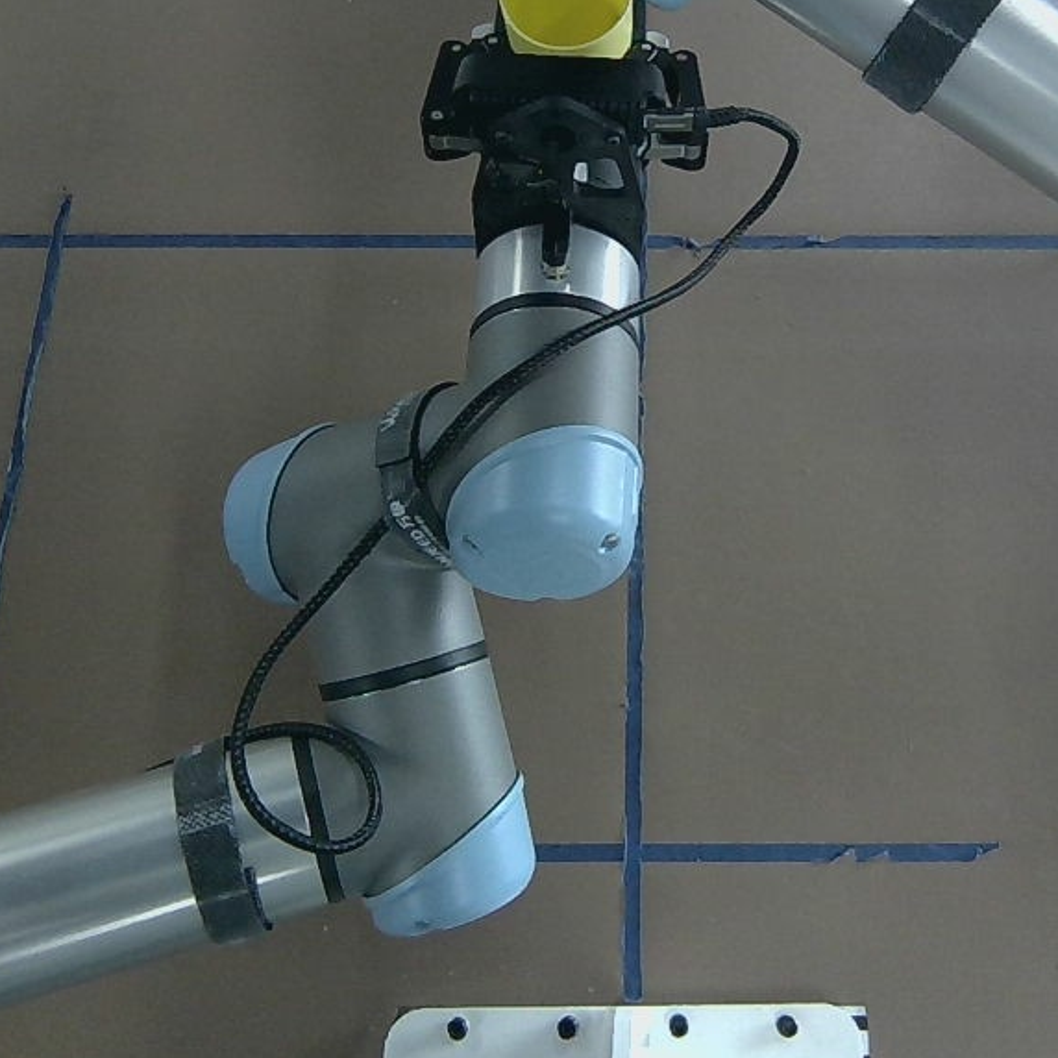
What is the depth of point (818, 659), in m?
0.796
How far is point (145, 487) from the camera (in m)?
0.830
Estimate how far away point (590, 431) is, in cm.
51.2
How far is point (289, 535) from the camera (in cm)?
56.1
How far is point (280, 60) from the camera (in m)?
0.944
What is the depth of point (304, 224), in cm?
89.8
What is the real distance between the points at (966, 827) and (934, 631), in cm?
11.6
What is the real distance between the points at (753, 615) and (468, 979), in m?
0.266
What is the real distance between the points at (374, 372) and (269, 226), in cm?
13.6
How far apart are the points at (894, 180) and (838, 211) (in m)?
0.049
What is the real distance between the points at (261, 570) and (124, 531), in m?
0.297
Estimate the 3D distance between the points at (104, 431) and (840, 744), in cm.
51.2
